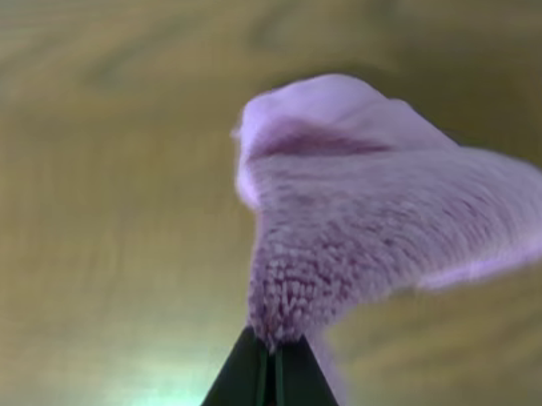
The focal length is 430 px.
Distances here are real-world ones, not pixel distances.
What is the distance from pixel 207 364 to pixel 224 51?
23.6 centimetres

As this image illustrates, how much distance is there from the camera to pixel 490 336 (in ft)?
0.93

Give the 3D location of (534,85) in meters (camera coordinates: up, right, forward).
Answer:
(0.082, 0.183, 0.299)

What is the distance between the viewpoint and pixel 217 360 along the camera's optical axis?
307 mm

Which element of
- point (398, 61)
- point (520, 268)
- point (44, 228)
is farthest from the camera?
point (44, 228)

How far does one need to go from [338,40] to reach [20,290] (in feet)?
1.03

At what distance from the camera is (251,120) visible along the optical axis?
32.2 centimetres

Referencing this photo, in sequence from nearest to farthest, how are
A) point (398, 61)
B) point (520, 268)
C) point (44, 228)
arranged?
1. point (520, 268)
2. point (398, 61)
3. point (44, 228)

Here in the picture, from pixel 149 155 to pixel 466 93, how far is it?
23.8 centimetres

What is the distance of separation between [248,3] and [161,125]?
0.390ft

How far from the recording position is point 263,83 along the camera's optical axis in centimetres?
32.8

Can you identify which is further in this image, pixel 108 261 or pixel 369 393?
pixel 108 261

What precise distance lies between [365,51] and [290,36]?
5.8 centimetres

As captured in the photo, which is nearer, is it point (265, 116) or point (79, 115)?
point (265, 116)

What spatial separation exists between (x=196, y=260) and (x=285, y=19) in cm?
19.7

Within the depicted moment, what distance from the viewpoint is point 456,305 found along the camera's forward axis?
11.33 inches

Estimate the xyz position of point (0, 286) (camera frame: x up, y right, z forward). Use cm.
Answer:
(-6.7, -21.5, 33.9)

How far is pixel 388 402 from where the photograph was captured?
287 mm

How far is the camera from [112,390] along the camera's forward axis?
0.32 meters

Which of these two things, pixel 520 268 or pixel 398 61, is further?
pixel 398 61

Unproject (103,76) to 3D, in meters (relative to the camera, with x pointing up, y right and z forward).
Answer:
(0.104, -0.137, 0.350)

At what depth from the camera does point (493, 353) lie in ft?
0.92

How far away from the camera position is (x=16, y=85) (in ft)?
1.19
